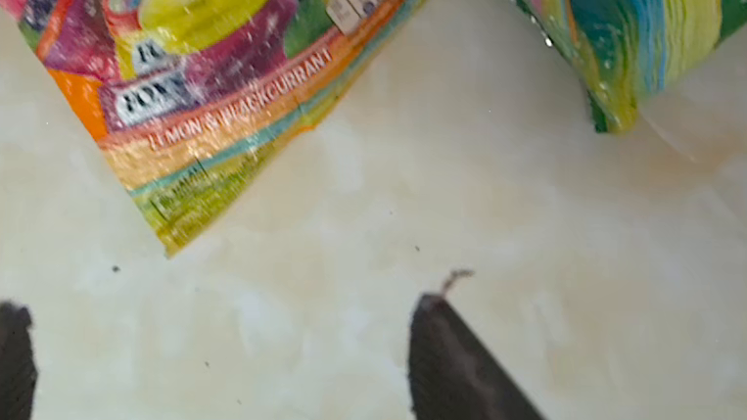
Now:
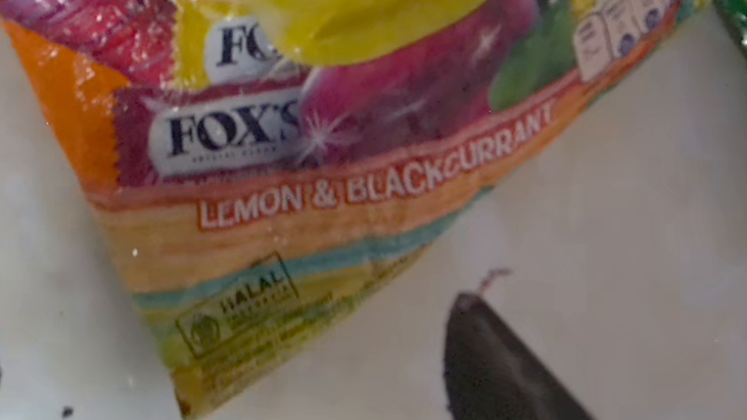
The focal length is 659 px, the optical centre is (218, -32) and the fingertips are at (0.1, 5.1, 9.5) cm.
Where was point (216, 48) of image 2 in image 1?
[137, 56]
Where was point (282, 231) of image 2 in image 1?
[194, 144]
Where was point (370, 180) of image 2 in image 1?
[231, 108]
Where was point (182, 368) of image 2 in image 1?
[160, 229]
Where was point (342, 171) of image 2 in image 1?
[215, 106]
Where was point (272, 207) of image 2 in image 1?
[185, 131]
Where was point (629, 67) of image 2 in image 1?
[384, 20]
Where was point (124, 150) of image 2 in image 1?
[106, 116]
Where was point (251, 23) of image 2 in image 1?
[149, 41]
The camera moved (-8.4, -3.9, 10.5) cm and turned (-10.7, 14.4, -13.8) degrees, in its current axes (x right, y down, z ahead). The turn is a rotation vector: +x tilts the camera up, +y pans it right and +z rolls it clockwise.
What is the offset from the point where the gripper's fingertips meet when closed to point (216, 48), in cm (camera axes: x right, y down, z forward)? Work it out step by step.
Match in image 1: (137, 56)
Lens distortion: small
Corrected for the turn = (137, 56) rotated by (10.7, -14.4, 13.8) degrees = (-43, -109)
Parallax in x = -43 − 216 = -259 px
Pixels from centre = -43 − 218 = -261 px
Depth = (focal length × move right − pixels from centre × move ahead) ÷ parallax = (659 × (-8.4) − (-261) × 10.5) ÷ (-259) = (-5535.6 − (-2740.5)) ÷ (-259) = -2795.1 ÷ (-259) = 10.8 cm
Right of the camera = (x − centre x) × depth ÷ focal length = (216 − 218) × 10.8 ÷ 659 = 0.0 cm
Down from the camera = (y − centre y) × depth ÷ focal length = (48 − (-32)) × 10.8 ÷ 659 = 1.3 cm
Offset = (right, down, depth) − fingertips = (0.0, 1.3, 10.8) − (0.1, 5.1, 9.5) = (-0.1, -3.8, 1.3) cm
Between the fingers? no
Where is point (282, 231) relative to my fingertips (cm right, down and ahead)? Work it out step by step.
Match in image 1: (194, 144)
Lens distortion: small
Corrected for the turn = (194, 144) rotated by (10.7, -14.4, 13.8) degrees = (0, -8)
Parallax in x = 0 − 282 = -282 px
Pixels from centre = 0 − 218 = -218 px
Depth = (focal length × move right − pixels from centre × move ahead) ÷ parallax = (659 × (-8.4) − (-218) × 10.5) ÷ (-282) = (-5535.6 − (-2289)) ÷ (-282) = -3246.6 ÷ (-282) = 11.5 cm
Right of the camera ≈ 1.1 cm
Down from the camera ≈ 4.3 cm
Offset = (right, down, depth) − fingertips = (1.1, 4.3, 11.5) − (0.1, 5.1, 9.5) = (1.0, -0.8, 2.0) cm
Between the fingers? no
